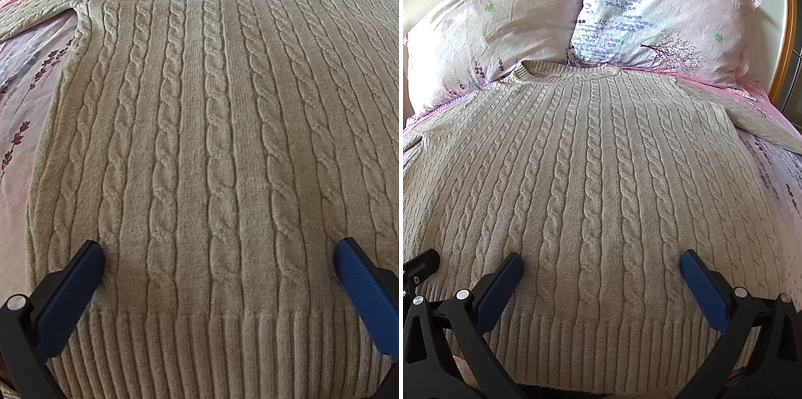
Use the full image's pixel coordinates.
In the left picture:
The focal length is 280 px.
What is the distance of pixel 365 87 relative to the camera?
143 millimetres

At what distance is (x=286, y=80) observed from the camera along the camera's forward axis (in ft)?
0.476

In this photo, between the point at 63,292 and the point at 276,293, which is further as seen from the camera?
the point at 276,293

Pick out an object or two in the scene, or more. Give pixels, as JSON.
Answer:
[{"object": "beige cable-knit sweater", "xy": [231, 126]}]

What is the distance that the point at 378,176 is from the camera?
0.121 m

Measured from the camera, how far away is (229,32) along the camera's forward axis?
0.164 m

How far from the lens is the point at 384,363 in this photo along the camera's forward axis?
0.286ft

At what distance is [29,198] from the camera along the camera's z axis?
127mm

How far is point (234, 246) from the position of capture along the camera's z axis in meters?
0.112

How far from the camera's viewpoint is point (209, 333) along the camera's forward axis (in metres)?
0.103

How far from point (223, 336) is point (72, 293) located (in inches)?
2.34

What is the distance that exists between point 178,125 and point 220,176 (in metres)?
0.035

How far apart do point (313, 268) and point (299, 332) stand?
1.10 inches

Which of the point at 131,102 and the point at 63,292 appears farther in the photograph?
the point at 131,102

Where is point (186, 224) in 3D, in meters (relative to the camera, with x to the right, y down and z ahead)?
(-0.005, 0.011, 0.118)

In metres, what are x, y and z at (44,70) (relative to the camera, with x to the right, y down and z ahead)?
(-0.126, -0.097, 0.177)

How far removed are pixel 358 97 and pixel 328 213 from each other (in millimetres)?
82

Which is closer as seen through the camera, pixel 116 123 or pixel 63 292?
pixel 63 292
